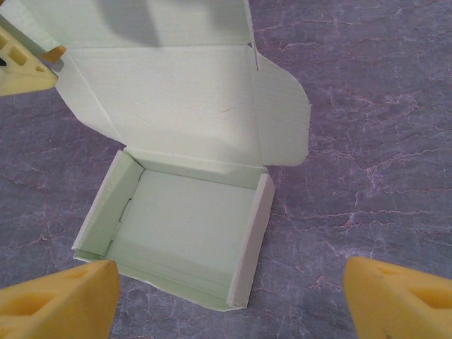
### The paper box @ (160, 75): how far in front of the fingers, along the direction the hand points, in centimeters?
approximately 11.4 cm

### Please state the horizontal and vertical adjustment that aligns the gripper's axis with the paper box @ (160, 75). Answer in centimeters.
left: 4.4 cm, then up: 4.8 cm

